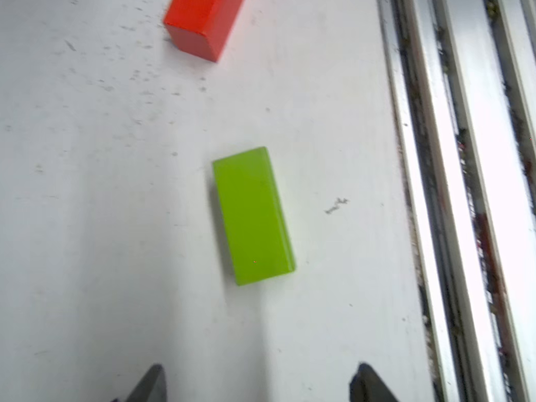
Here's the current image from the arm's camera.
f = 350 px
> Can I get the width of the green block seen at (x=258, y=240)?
0.030 m
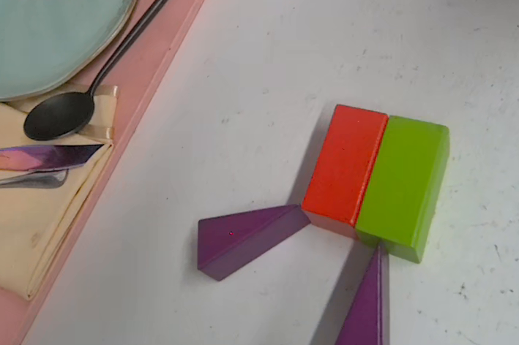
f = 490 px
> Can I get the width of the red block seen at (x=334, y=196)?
0.027 m
